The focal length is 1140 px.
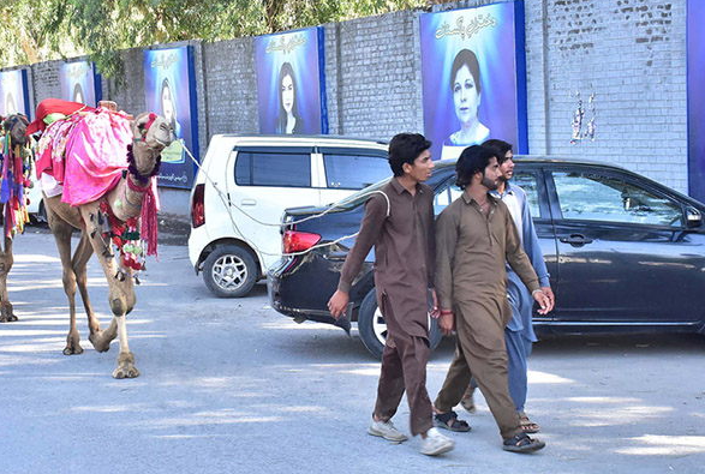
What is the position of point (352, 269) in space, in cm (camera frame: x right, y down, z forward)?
(0, 20, 691)

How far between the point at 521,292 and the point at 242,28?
68.7 ft

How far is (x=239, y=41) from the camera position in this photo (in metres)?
23.5

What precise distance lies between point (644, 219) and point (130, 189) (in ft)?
13.9

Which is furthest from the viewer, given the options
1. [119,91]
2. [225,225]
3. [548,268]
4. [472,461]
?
[119,91]

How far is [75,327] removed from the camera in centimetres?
1025

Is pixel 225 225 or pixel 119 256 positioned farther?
pixel 225 225

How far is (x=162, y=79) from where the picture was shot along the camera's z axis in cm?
2602

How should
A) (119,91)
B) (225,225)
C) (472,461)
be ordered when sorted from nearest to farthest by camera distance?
(472,461) → (225,225) → (119,91)

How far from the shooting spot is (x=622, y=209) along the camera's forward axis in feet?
31.4

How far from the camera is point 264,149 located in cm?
1340

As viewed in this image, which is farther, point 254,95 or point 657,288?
point 254,95

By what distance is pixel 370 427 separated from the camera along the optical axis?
7.35m

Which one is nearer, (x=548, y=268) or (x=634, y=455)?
(x=634, y=455)

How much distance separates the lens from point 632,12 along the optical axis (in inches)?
590

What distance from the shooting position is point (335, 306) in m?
6.85

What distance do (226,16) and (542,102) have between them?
12954mm

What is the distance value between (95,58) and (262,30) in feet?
13.3

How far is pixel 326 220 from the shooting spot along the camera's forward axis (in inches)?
387

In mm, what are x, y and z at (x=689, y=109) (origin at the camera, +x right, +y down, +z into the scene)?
(4091, -1541, 14028)

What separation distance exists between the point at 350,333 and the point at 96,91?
20666 mm

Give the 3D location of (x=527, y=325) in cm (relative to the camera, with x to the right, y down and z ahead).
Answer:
(110, 56, 722)

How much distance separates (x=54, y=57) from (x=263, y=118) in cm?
2090
